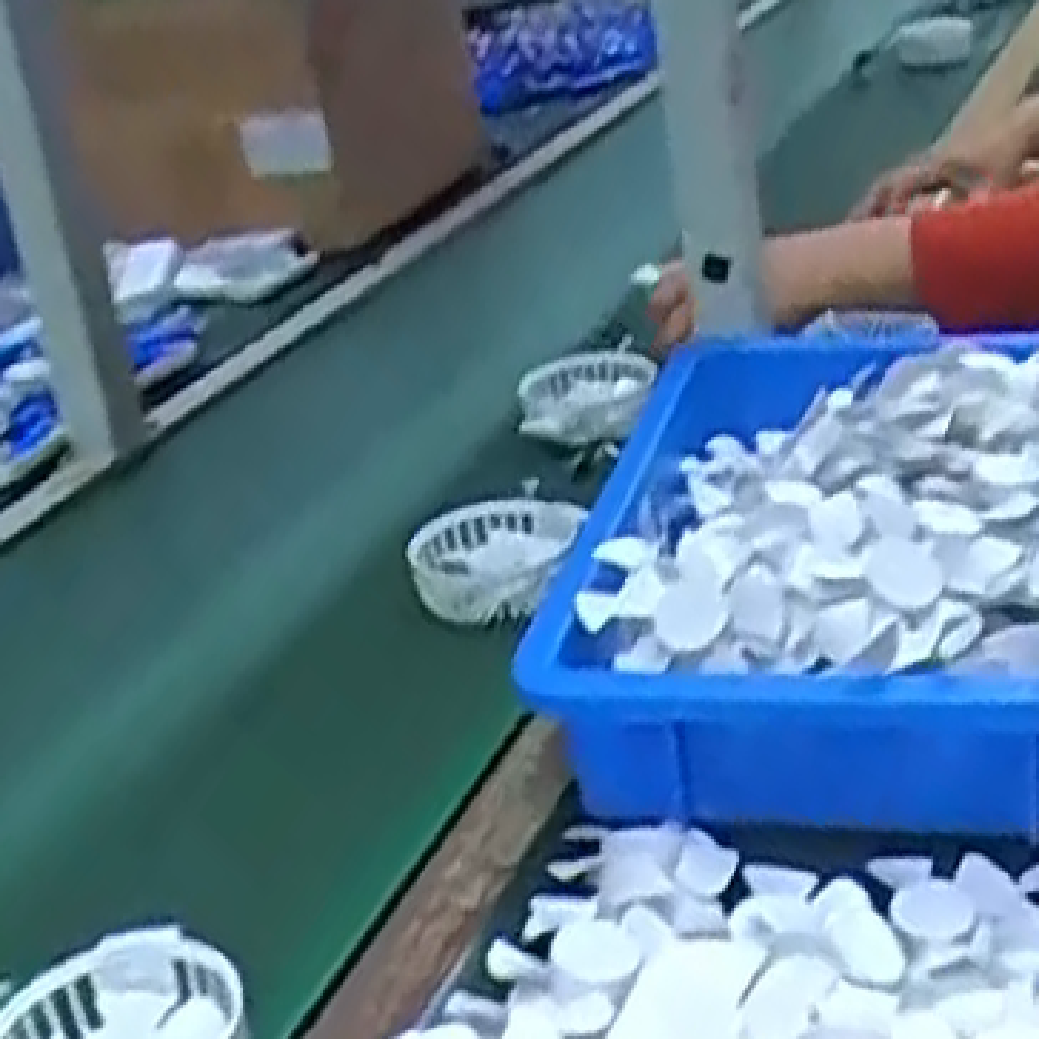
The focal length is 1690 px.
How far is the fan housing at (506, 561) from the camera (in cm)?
92.3
